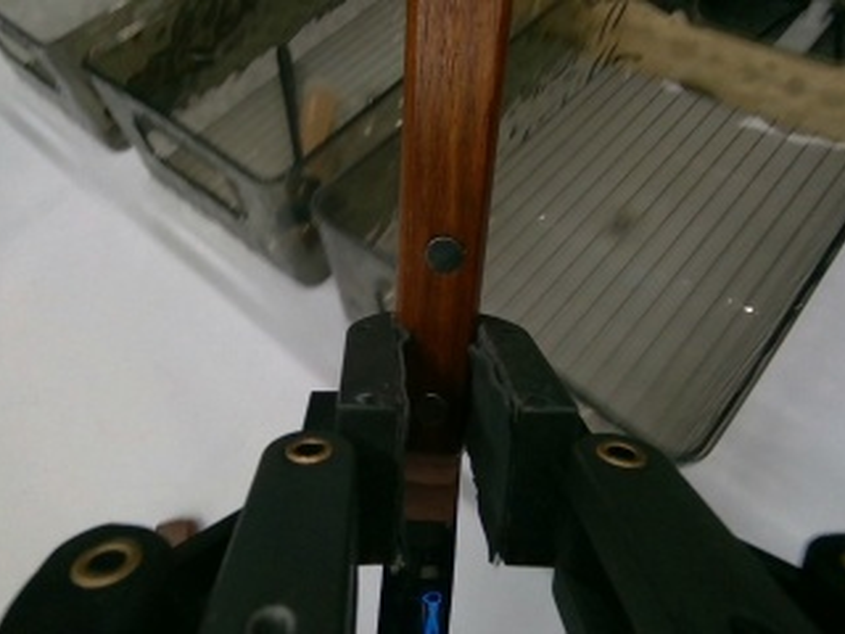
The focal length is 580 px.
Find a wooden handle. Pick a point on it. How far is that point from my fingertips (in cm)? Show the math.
Where the fingertips would meet: at (420, 350), depth: about 11.2 cm
Wooden handle: at (455, 27), depth: about 7.3 cm
Ahead = object depth - fingertip depth = 7.3 - 11.2 = -3.9 cm
Right of the fingertips: about 0.1 cm
Down from the fingertips: about -4.4 cm
Straight-line distance = sqrt(ahead^2 + right^2 + down^2) = sqrt((-3.9)^2 + 0.1^2 + (-4.4)^2) = 5.9 cm
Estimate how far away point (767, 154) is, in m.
0.301
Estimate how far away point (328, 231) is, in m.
0.215
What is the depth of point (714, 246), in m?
0.276
